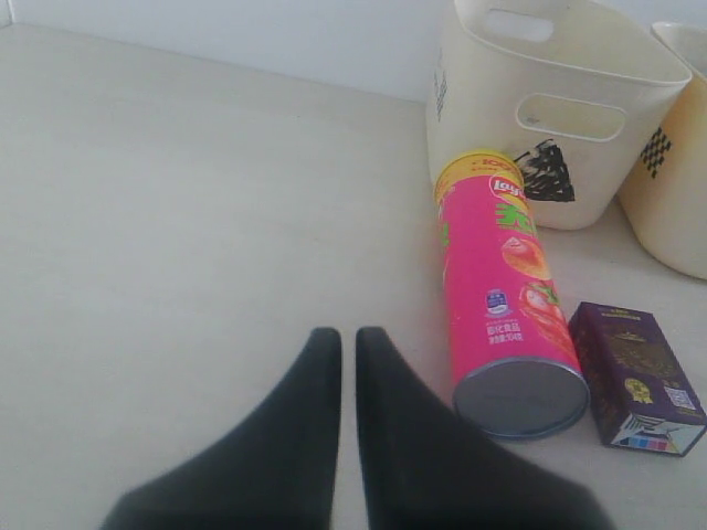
Relative to the camera, what is the 3D location of the pink tube? Give three values in cm along the axes x right, y down, z forward. (8.6, 2.6, 30.6)
